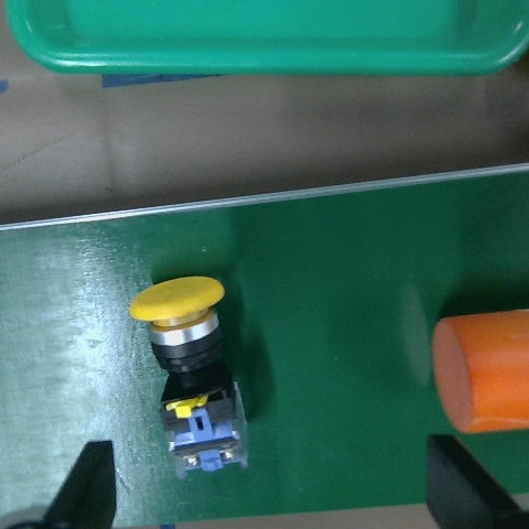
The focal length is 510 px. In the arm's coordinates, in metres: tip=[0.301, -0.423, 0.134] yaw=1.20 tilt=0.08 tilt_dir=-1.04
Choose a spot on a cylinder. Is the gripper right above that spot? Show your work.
Cylinder: at (507, 366)
Going straight down, the gripper lands at: (264, 370)
Offset right in the image ≈ 0.093 m
Offset up in the image ≈ 0.012 m
Image right, in the arm's axes = (cos(yaw), sin(yaw)) = (cos(1.20), sin(1.20)) = (0.362, 0.932)
Image up, in the arm's axes = (-sin(yaw), cos(yaw)) = (-0.932, 0.362)
Move = offset right · image right + offset up · image up = 0.093 · (0.362, 0.932) + 0.012 · (-0.932, 0.362) = (0.022, 0.091) m
Target = tip + move = (0.301, -0.423) + (0.022, 0.091) = (0.323, -0.332) m
Length of the move = √(0.022² + 0.091²) = 0.094 m
Lined up (within 0.02 m)? 0.094 ≥ 0.02, so no
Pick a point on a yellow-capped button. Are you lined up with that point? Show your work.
Yellow-capped button: at (176, 302)
Going straight down, the gripper lands at: (264, 370)
Offset right in the image ≈ -0.035 m
Offset up in the image ≈ 0.037 m
Image right, in the arm's axes = (cos(yaw), sin(yaw)) = (cos(1.20), sin(1.20)) = (0.362, 0.932)
Image up, in the arm's axes = (-sin(yaw), cos(yaw)) = (-0.932, 0.362)
Move = offset right · image right + offset up · image up = -0.035 · (0.362, 0.932) + 0.037 · (-0.932, 0.362) = (-0.047, -0.019) m
Target = tip + move = (0.301, -0.423) + (-0.047, -0.019) = (0.254, -0.442) m
Length of the move = √((-0.047)² + (-0.019)²) = 0.051 m
Lined up (within 0.02 m)? 0.051 ≥ 0.02, so no
